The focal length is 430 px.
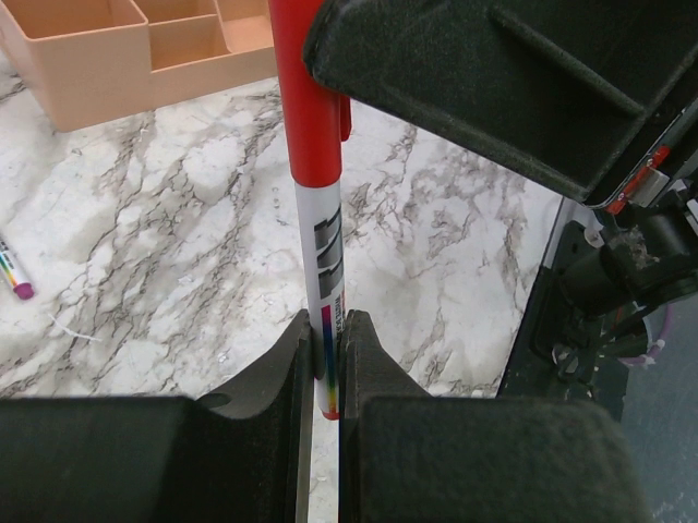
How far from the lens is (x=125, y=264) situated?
0.324 metres

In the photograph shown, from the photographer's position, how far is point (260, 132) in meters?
0.426

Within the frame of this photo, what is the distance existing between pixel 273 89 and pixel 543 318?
1.220 ft

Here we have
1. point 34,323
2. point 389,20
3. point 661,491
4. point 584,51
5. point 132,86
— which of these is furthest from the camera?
point 661,491

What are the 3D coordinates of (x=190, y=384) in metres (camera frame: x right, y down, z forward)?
(-0.116, 0.083, 0.302)

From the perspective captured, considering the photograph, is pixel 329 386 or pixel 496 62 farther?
pixel 329 386

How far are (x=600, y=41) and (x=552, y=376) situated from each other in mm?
378

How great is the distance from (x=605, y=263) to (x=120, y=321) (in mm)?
427

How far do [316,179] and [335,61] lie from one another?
24 millimetres

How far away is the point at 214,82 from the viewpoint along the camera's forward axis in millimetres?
417

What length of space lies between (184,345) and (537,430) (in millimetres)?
315

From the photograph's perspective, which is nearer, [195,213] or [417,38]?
[417,38]

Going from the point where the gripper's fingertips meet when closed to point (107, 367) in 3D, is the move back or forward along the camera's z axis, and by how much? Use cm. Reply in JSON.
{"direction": "forward", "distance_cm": 14.0}

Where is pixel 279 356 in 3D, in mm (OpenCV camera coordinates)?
(-17, 21, 100)

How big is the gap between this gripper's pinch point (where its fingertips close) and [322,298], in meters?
0.041

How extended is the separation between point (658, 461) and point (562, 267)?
0.682 feet

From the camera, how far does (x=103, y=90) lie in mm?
346

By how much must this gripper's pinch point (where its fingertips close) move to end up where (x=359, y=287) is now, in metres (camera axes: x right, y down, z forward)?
(0.013, -0.001, 0.236)

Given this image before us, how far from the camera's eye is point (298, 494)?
0.250 feet

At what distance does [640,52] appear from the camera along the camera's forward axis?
9.7cm

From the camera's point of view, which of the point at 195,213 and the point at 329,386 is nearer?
the point at 329,386

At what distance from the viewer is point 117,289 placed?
0.314 meters

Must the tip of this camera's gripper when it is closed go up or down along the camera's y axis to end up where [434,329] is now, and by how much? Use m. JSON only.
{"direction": "down", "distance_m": 0.039}

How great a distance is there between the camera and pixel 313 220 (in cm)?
9.4

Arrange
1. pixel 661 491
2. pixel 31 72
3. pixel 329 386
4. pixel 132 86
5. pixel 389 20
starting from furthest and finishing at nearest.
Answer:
pixel 661 491 → pixel 132 86 → pixel 31 72 → pixel 329 386 → pixel 389 20

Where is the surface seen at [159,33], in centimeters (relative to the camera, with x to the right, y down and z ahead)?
(-16.8, -20.3, 36.7)

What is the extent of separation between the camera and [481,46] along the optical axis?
0.265ft
